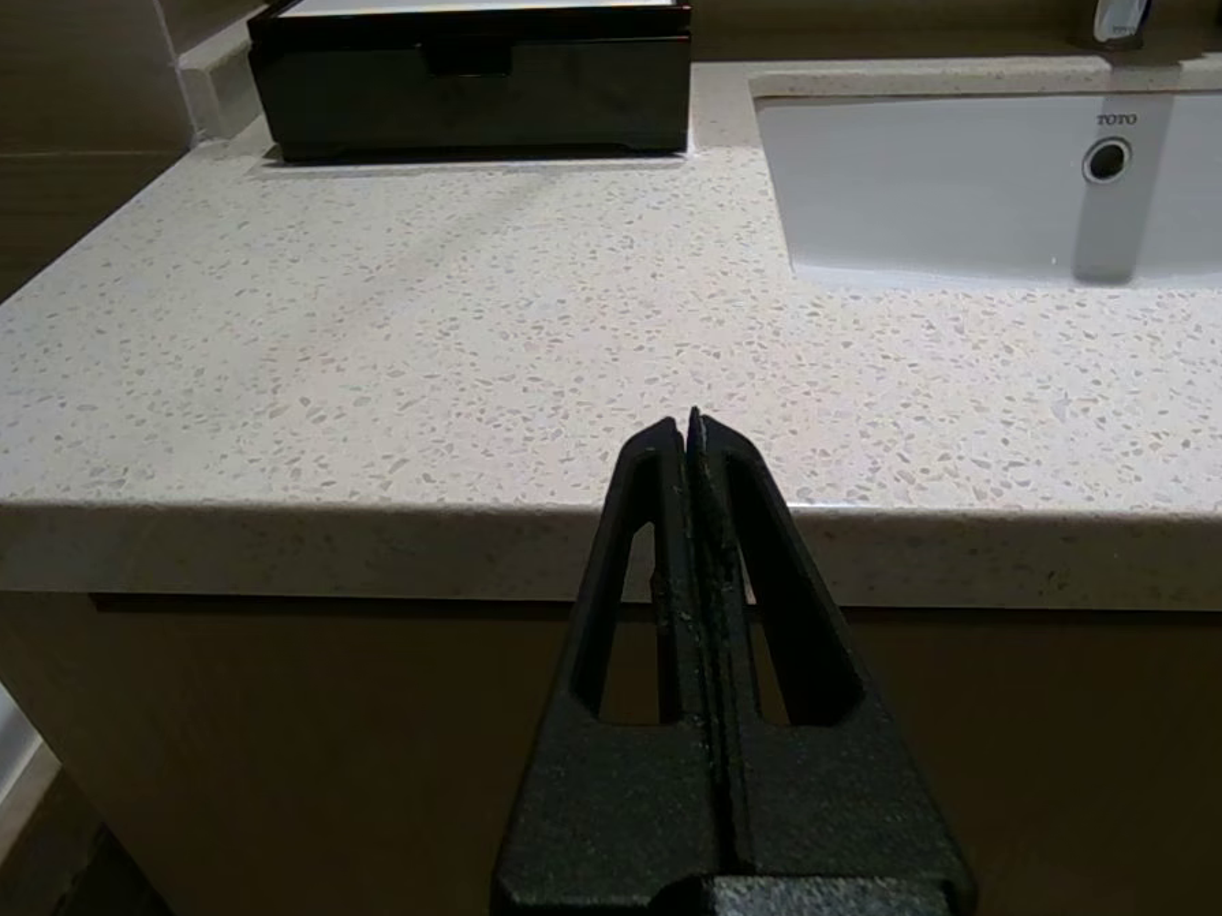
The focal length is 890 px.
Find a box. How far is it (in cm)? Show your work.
Pixel: (470, 89)
Endpoints: (254, 77), (690, 77)
Apparent size = 690 - 254 = 436 px
Real size ~ 21.3 cm
Depth = focal length * real size / apparent size = 890 * 21.3 / 436 = 43.5 cm
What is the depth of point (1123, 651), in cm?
27.4
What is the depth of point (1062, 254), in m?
0.63
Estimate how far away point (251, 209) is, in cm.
41.6
